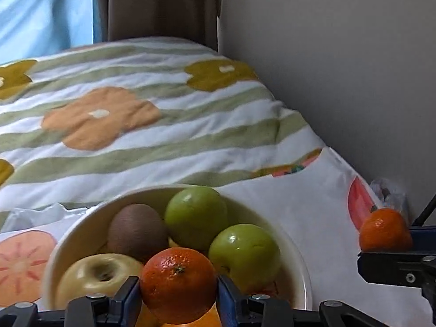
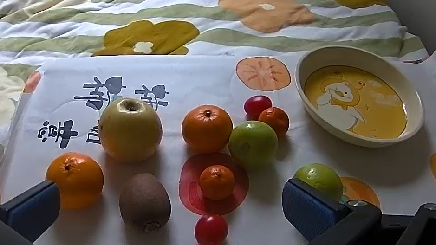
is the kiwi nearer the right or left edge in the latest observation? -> Left
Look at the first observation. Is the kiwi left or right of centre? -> Left
